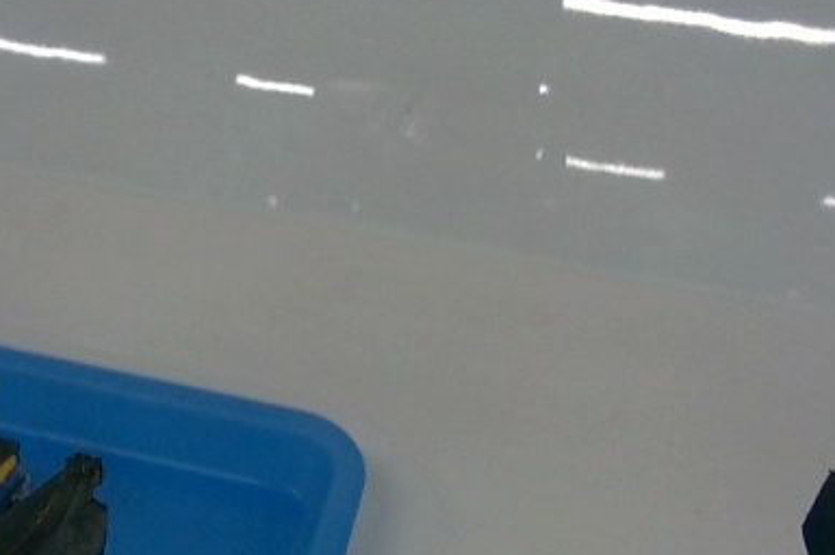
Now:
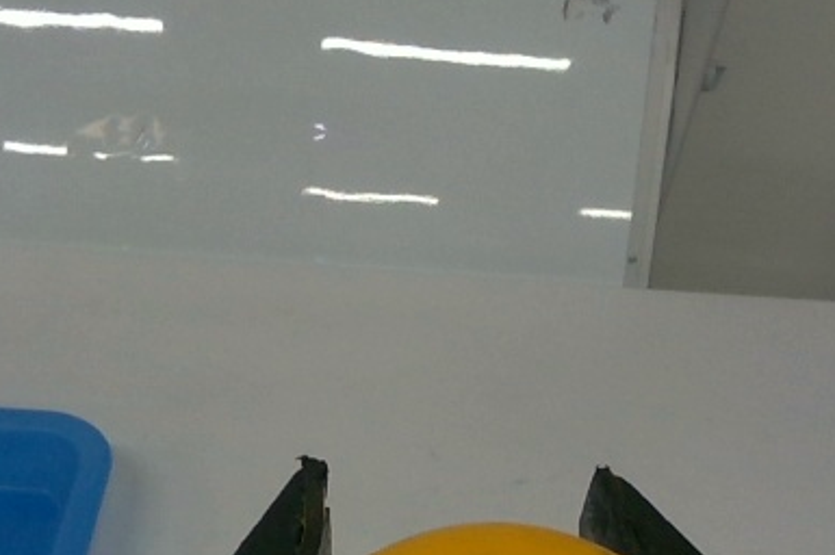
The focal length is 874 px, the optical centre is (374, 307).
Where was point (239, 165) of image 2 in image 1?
[500, 150]
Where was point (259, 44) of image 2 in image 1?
[539, 19]
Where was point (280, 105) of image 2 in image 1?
[554, 88]
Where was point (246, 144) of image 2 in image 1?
[510, 127]
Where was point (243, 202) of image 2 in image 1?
[500, 190]
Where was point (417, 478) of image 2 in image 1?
[683, 537]
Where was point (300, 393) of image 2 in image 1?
[553, 415]
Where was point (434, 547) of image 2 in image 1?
moved
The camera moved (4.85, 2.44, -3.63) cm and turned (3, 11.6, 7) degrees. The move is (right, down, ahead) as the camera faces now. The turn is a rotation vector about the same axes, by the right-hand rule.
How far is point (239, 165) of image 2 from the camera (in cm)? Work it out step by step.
Same point in image 1: (500, 150)
Lens distortion: small
Corrected for the turn = (500, 150) rotated by (-3, -11.6, -7) degrees = (305, 195)
Parallax in x = 305 - 239 = 66 px
Pixels from centre = 305 - 374 = -69 px
Depth = (focal length × move right - pixels from centre × move ahead) / parallax = (874 × 4.85 - (-69) × (-3.63)) / 66 = (4238.9 - 250.47) / 66 = 3988.43 / 66 = 60.4 cm
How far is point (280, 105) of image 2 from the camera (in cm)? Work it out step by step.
Same point in image 1: (554, 88)
Lens distortion: small
Corrected for the turn = (554, 88) rotated by (-3, -11.6, -7) degrees = (350, 130)
Parallax in x = 350 - 280 = 70 px
Pixels from centre = 350 - 374 = -24 px
Depth = (focal length × move right - pixels from centre × move ahead) / parallax = (874 × 4.85 - (-24) × (-3.63)) / 70 = (4238.9 - 87.12) / 70 = 4151.78 / 70 = 59.3 cm
